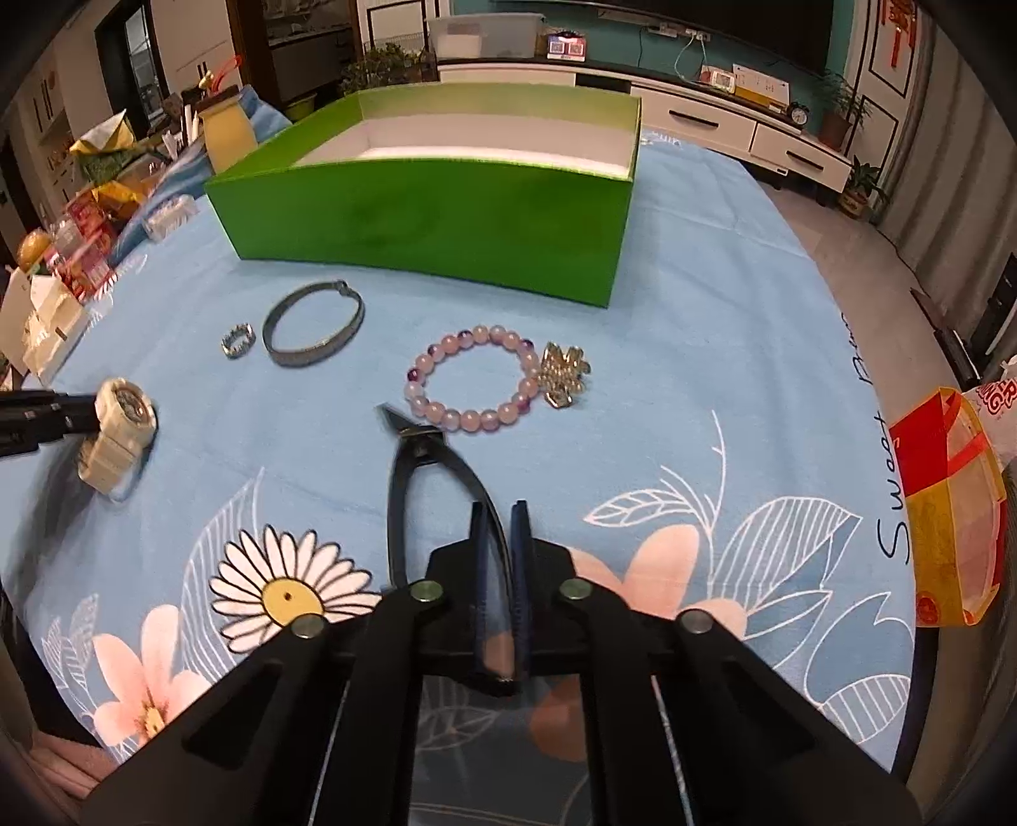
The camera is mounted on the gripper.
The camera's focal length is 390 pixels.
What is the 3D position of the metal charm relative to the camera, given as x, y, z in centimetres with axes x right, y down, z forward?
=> [2.4, -1.5, 15.2]
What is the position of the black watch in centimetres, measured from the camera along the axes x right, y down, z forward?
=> [-3.5, 2.6, 14.2]
